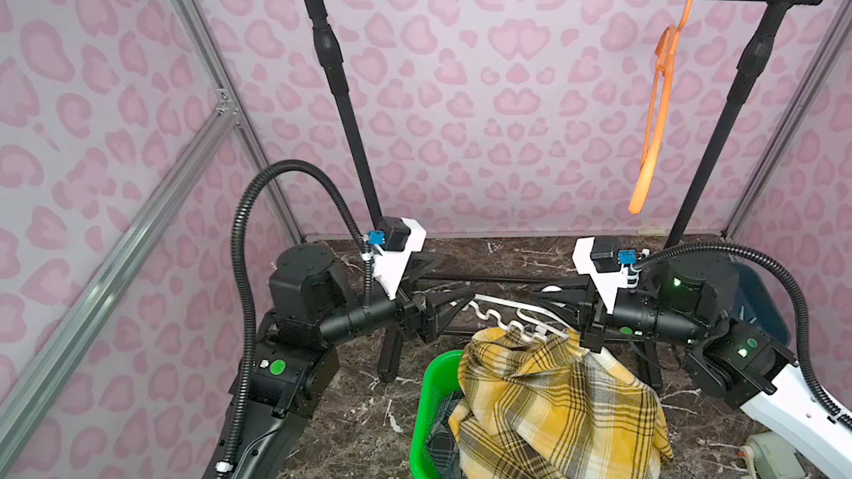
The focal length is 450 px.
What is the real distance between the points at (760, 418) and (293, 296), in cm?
49.0
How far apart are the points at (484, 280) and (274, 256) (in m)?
0.55
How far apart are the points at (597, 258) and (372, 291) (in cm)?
26.3
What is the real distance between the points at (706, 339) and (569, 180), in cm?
72.6
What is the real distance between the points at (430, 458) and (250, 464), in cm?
41.6
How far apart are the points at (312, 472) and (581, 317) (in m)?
0.62
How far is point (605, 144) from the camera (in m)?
1.07
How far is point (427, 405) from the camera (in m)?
0.84
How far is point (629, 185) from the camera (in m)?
1.17
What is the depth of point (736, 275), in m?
0.46
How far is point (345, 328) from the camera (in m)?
0.52
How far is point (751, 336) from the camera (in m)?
0.49
